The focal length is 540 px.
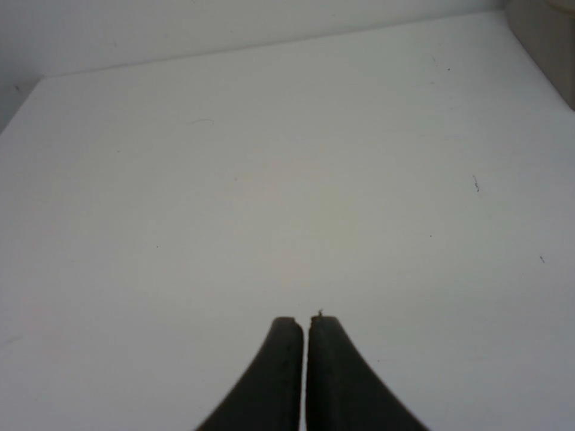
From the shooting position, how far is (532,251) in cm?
30.8

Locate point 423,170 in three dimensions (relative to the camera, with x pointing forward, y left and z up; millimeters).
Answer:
(376, -95, 31)

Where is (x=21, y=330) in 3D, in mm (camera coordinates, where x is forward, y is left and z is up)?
(322, 157, -68)

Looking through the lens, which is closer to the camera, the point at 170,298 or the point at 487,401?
the point at 487,401

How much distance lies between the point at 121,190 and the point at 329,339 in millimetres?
341

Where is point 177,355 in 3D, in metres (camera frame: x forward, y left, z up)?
(0.291, 0.059, -0.076)

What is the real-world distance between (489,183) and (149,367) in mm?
241

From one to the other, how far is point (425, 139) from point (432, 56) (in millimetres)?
129

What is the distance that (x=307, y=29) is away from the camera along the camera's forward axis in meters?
0.553

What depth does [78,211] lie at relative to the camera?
1.316 feet

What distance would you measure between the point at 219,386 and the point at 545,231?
20.7 cm

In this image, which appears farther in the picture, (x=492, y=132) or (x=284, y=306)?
(x=492, y=132)

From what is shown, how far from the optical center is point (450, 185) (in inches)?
14.19

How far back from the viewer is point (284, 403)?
8.0cm

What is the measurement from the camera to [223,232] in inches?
14.16

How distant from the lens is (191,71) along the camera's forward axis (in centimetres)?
54.3

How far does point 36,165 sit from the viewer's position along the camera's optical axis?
0.456m

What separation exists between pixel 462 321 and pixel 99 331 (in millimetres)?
202

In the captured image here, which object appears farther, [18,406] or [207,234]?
[207,234]

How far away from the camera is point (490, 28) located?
0.516 meters

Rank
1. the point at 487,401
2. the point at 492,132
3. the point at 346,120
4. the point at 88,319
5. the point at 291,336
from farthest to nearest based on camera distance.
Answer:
1. the point at 346,120
2. the point at 492,132
3. the point at 88,319
4. the point at 487,401
5. the point at 291,336

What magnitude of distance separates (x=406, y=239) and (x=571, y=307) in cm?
9.6

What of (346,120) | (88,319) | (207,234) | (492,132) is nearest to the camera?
(88,319)
